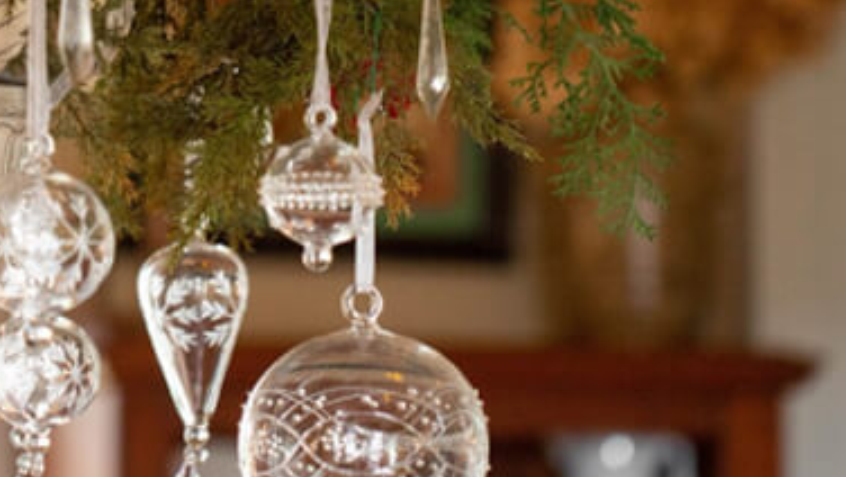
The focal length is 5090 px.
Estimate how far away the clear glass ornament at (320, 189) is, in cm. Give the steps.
Edge pixels: (360, 144), (281, 234)
Actual size ≈ 5.0 cm
Size in pixels = √((360 - 281)² + (234 - 144)²) = 120 px
Distance from the camera = focal length × actual size / size in pixels = 5090 × 5.0 / 120 = 212.1 cm
